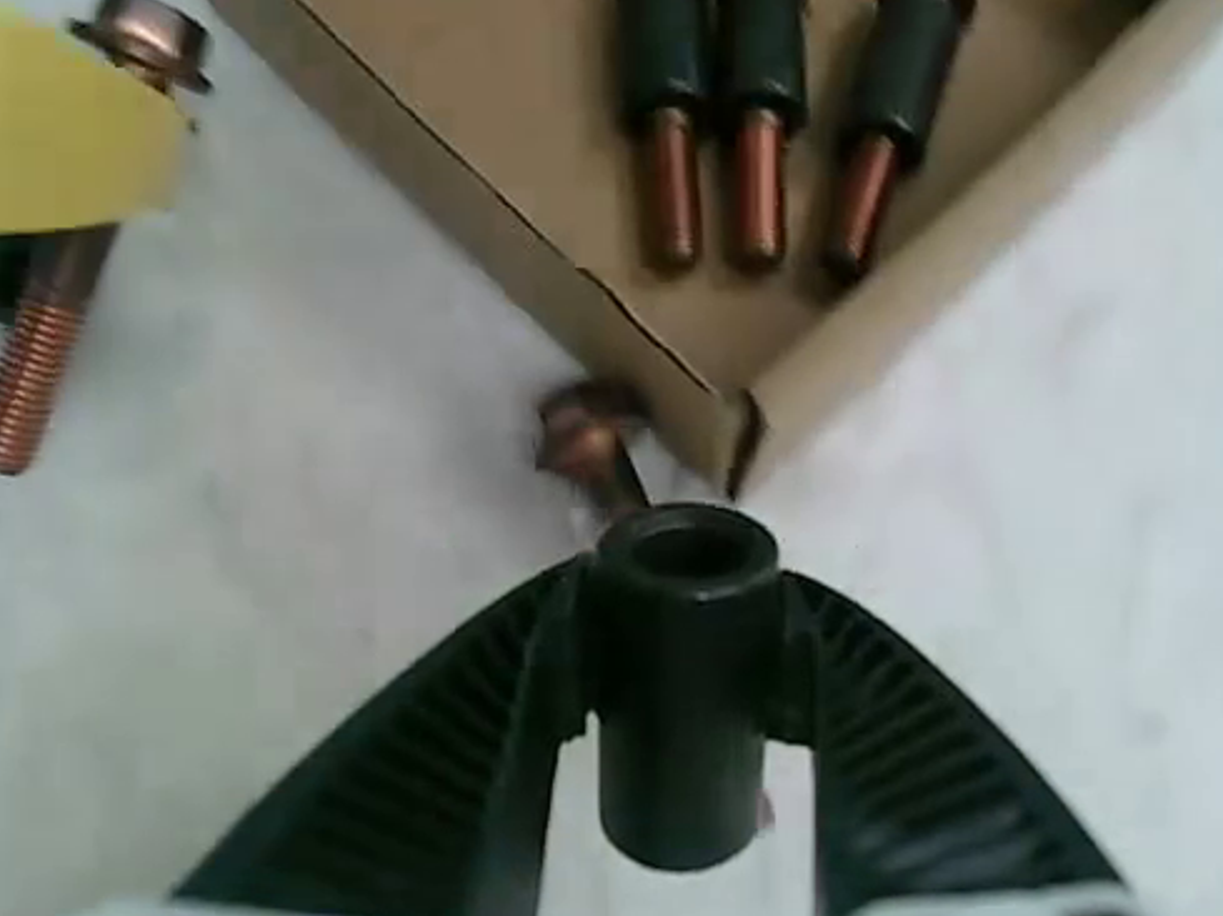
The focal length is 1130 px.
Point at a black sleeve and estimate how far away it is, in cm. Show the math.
Position in the image: (684, 694)
Opposite edges: (690, 504), (690, 869)
Size in the image = 869 - 504 = 365 px
Real size: about 4.1 cm
Depth = focal length * real size / size in the image = 1130 * 4.1 / 365 = 12.7 cm
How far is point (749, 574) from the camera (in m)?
0.116
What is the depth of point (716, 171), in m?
0.226
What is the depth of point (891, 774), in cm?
9.5
